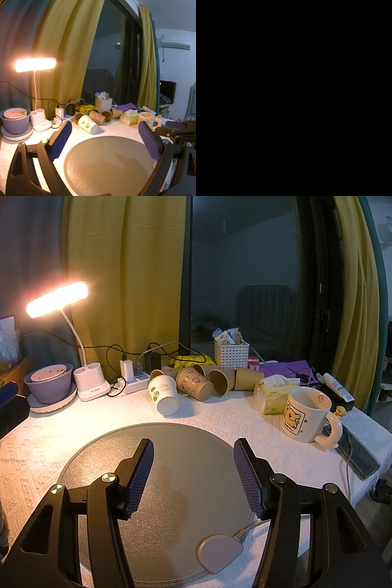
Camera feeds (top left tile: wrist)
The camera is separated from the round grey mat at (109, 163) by 23.4 centimetres.
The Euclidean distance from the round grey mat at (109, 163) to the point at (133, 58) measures 129.0 centimetres.
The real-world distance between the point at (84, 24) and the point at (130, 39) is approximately 100.0 centimetres.
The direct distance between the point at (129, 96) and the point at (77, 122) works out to 95.1 centimetres.
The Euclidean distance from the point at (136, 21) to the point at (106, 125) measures 168.9 centimetres.
